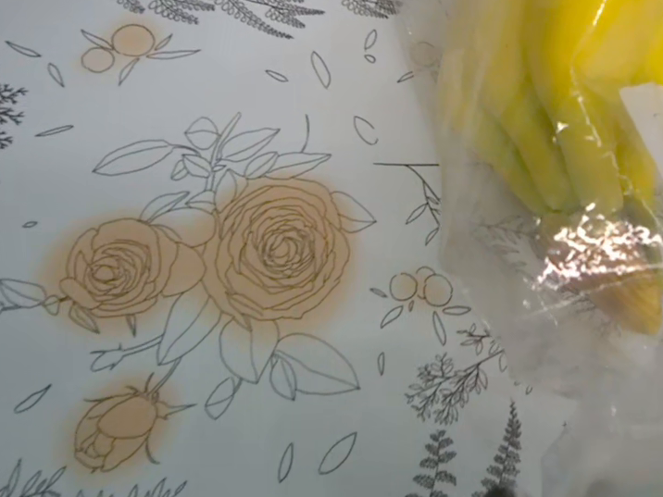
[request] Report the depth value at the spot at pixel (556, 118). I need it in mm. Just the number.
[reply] 150
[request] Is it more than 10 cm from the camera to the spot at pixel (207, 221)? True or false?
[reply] true
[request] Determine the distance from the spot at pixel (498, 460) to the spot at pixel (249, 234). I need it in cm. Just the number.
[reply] 9.7
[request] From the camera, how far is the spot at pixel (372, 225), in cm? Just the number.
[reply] 20.3
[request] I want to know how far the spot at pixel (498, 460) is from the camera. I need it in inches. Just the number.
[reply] 7.4
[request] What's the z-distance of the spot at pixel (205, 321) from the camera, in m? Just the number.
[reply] 0.201
